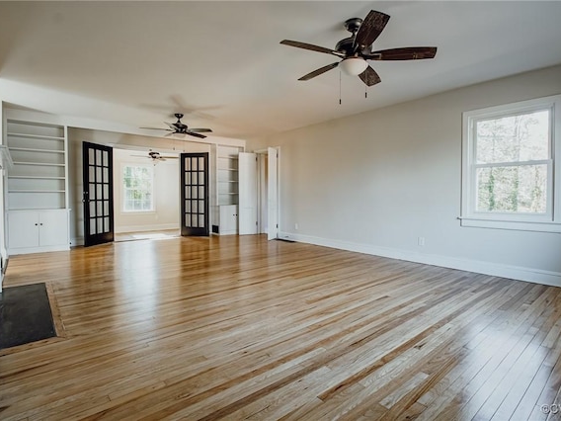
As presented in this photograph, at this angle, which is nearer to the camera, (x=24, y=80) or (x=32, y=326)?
(x=32, y=326)

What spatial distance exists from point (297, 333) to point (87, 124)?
21.8 ft

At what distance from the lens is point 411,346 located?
2274 mm

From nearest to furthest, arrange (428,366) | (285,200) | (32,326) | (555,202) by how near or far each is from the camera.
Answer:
(428,366)
(32,326)
(555,202)
(285,200)

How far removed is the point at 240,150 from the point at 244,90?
14.6 ft

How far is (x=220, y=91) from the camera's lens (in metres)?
4.79

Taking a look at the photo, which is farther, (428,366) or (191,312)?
(191,312)

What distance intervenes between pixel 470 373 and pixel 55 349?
9.41 ft

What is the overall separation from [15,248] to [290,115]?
5.74 m

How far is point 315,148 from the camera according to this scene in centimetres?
698

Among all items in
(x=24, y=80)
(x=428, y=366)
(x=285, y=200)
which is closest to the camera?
(x=428, y=366)

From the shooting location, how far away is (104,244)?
7026 mm

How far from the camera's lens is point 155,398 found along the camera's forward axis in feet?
5.57

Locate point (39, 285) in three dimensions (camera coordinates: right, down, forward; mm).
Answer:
(-2969, 918, 3847)

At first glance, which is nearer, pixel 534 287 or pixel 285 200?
pixel 534 287

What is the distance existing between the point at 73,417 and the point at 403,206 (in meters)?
5.06

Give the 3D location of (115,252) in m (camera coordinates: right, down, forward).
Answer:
(-3.22, 0.82, 6.07)

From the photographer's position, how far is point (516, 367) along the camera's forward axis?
1999 millimetres

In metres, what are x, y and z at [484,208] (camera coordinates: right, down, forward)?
(3.00, -0.04, 4.46)

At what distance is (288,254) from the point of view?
5.84 m

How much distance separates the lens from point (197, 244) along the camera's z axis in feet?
23.1

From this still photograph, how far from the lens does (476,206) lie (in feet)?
14.8

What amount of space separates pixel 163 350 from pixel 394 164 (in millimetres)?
4677
